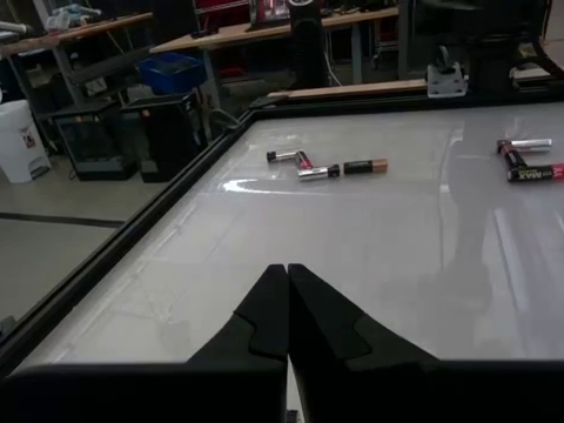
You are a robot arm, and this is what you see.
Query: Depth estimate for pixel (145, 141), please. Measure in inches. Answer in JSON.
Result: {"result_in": 103.6}
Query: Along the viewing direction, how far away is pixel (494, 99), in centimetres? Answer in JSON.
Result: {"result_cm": 56.1}
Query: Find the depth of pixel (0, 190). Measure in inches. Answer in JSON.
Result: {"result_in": 116.7}
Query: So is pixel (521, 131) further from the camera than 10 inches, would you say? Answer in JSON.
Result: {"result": true}
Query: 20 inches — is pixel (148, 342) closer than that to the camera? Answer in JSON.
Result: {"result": true}
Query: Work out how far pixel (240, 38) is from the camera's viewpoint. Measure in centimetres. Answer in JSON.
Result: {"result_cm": 276.9}
